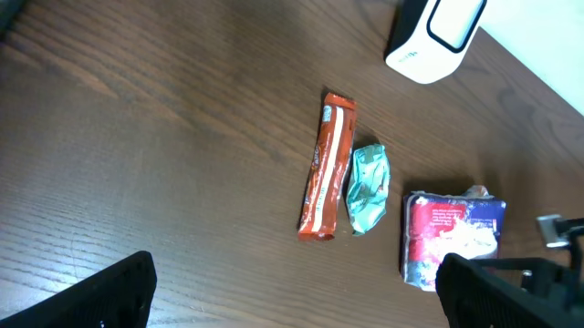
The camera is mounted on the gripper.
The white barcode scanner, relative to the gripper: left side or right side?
Right
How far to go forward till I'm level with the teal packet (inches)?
Approx. 9.4 inches
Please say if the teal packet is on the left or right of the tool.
Right
